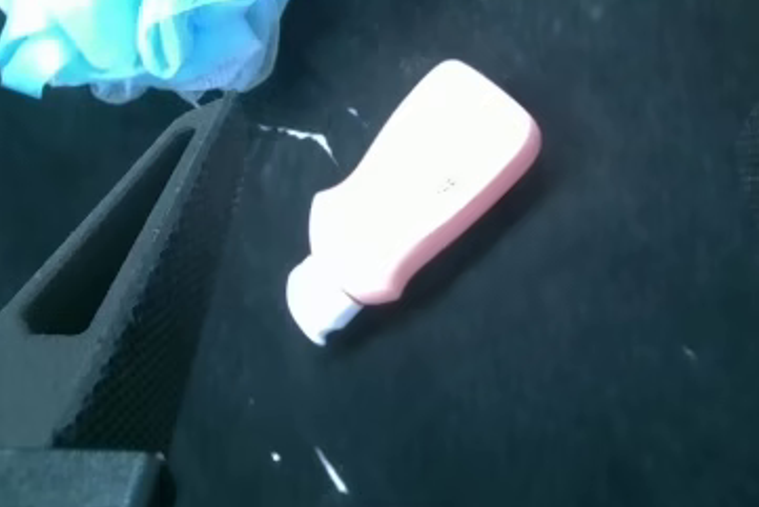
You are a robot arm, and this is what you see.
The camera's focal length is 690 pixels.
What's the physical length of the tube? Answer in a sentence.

At its longest, the tube measures roughly 11.8 centimetres.

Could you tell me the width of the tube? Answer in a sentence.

The physical width of the tube comes out to 4.6 centimetres.

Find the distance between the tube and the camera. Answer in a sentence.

Relative to the camera, the tube sits at a depth of 25.4 centimetres.

